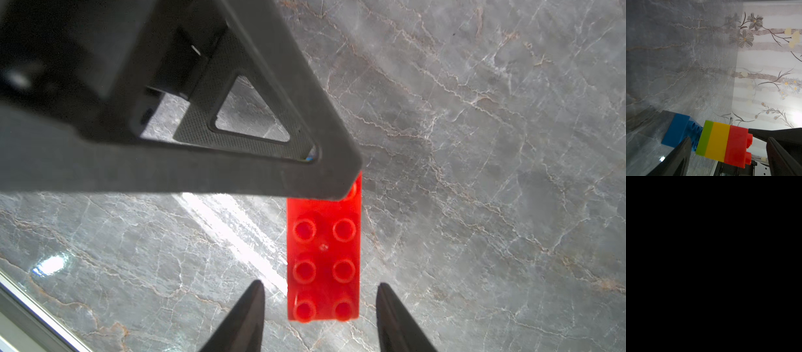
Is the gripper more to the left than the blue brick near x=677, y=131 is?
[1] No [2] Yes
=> 1
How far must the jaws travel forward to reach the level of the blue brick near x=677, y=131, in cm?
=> 1.3 centimeters
